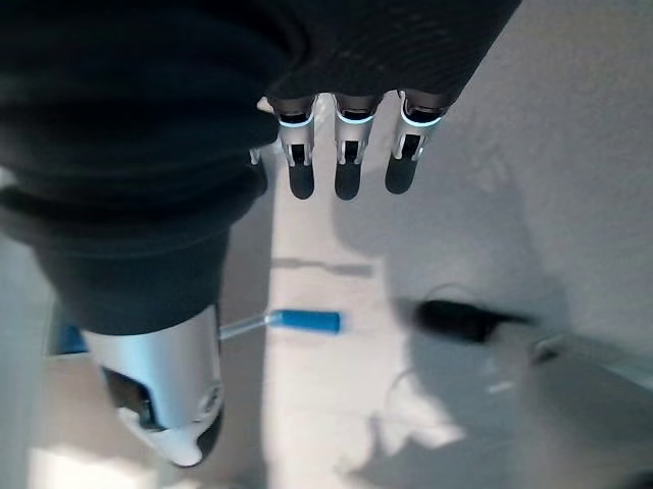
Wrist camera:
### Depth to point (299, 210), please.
It's roughly 0.661m from the lens.

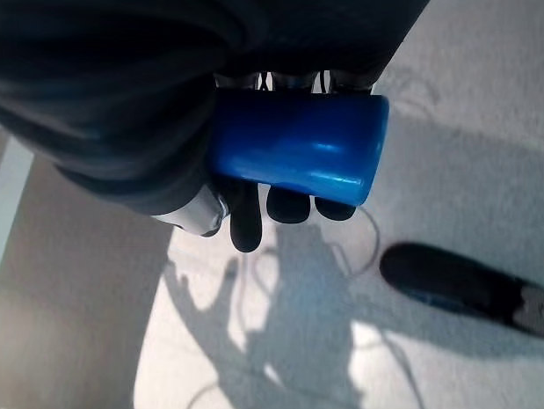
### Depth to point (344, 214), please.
It's roughly 0.123m from the lens.

